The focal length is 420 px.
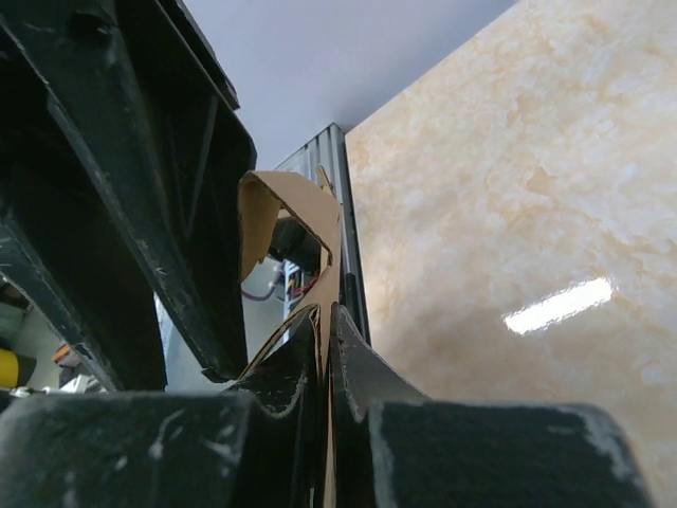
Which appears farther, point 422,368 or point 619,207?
point 422,368

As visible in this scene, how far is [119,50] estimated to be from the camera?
8.1 centimetres

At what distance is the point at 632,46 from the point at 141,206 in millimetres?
545

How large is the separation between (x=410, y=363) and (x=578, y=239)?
0.676 ft

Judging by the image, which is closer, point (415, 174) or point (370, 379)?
point (370, 379)

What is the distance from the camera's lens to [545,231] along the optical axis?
0.411m

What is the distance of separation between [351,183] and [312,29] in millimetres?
258

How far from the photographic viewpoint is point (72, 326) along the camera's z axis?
0.096m

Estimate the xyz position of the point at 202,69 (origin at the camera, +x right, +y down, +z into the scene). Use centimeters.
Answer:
(-3.8, -5.2, 11.4)

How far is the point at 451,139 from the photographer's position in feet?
1.855

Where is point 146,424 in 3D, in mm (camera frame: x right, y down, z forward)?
(-15, 13, 32)

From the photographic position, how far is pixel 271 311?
0.659 meters

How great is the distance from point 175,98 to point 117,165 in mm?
38

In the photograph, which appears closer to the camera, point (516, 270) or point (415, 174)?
point (516, 270)

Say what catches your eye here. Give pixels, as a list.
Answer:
- thin cardboard (270, 213)

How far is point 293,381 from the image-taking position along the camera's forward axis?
0.081 meters

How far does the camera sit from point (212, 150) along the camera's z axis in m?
0.134

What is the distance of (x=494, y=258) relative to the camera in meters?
0.437
